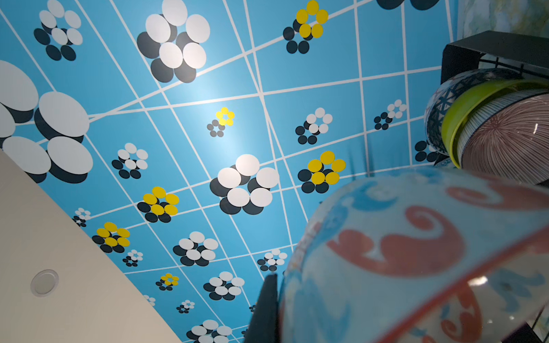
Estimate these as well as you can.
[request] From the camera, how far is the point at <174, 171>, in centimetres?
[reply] about 53 cm
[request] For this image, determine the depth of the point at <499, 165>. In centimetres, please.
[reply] about 27 cm
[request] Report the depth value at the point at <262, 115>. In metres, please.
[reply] about 0.46 m
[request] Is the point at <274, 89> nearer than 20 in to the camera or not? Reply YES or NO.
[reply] YES
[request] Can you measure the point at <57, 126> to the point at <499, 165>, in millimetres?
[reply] about 759 mm
